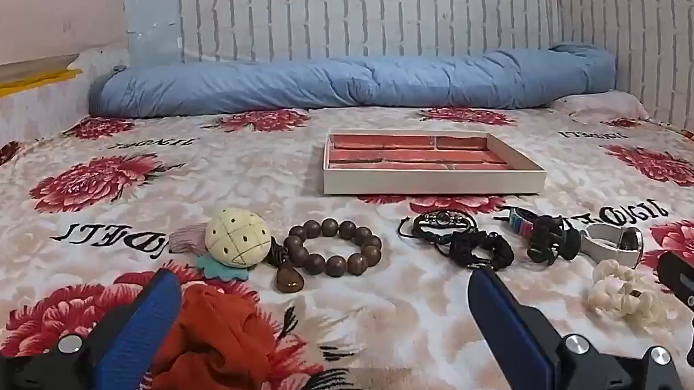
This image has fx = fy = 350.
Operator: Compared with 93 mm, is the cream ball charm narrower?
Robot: yes
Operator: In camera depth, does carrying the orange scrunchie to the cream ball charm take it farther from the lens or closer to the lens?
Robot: farther
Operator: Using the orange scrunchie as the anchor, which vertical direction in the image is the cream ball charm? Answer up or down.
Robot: up
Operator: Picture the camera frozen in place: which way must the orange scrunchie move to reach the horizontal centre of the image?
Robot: right
